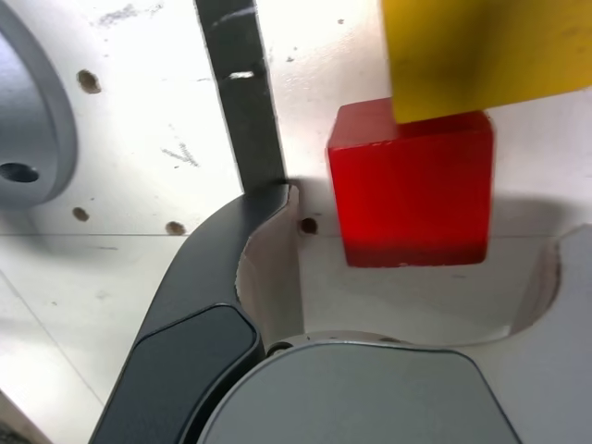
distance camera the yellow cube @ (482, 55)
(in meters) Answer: The camera is 0.073 meters from the yellow cube @ (482, 55).
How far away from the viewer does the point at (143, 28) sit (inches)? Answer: Somewhere near 4.8 inches.
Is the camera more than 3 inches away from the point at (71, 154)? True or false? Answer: True
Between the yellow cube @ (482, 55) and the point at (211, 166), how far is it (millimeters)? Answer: ~105 millimeters
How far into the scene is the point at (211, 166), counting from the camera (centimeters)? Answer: That's 14.8 centimeters.
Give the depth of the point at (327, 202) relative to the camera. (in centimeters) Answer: 14.7 centimeters from the camera.
